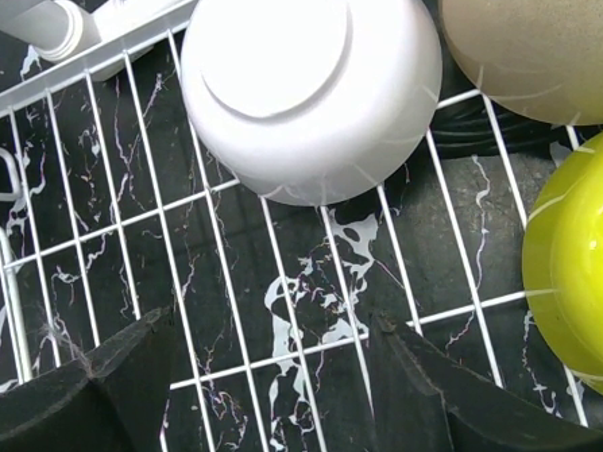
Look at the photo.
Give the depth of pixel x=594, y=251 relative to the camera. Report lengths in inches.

7.0 in.

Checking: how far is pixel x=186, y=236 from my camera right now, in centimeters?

32.9 cm.

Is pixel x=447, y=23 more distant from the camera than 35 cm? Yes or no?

No.

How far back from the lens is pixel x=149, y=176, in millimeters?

341 mm.

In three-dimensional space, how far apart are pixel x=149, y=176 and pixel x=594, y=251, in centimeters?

24.4 cm.

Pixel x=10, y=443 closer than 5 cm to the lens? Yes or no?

No.

